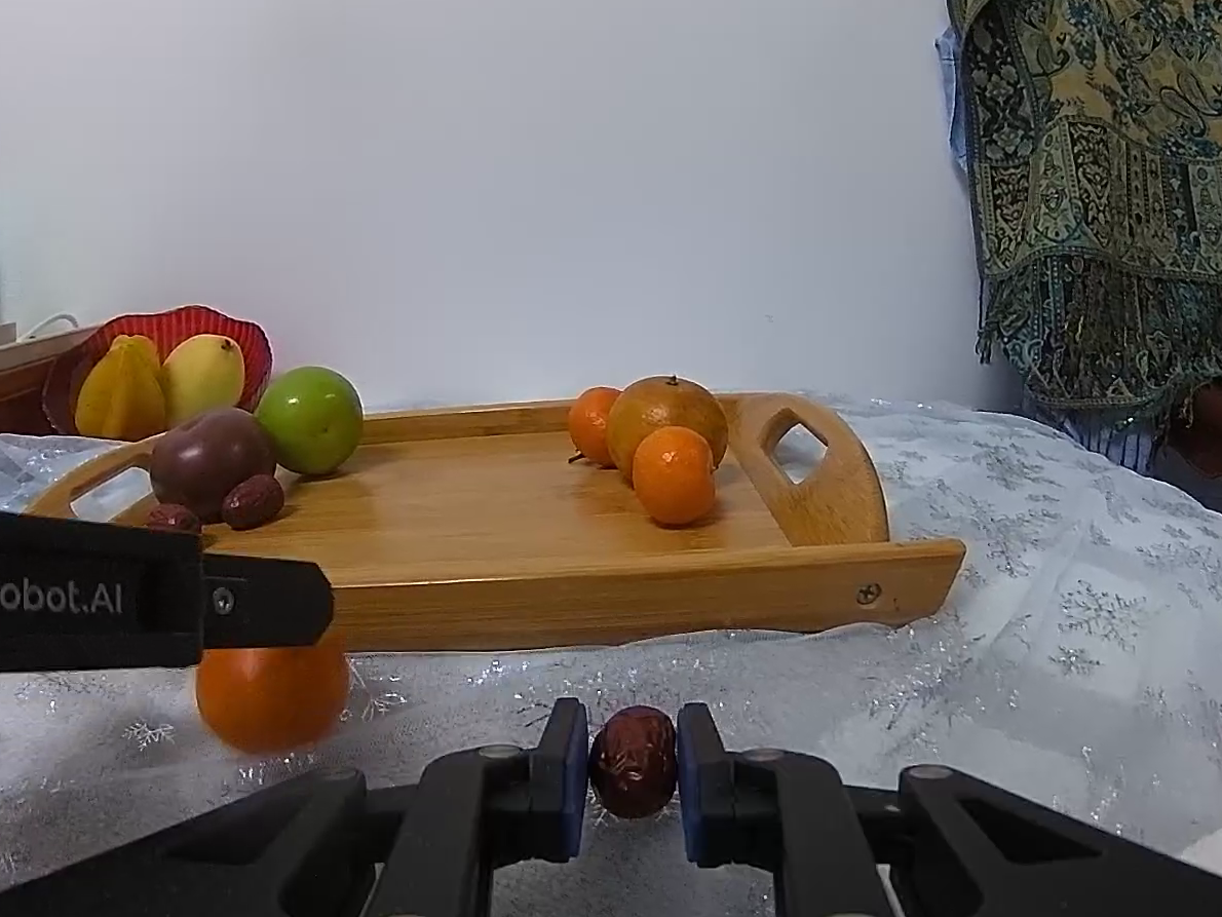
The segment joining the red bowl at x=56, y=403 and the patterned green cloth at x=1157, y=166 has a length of 1067 mm.
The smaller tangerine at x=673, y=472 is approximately 30 mm in width.
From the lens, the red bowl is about 512 mm away.
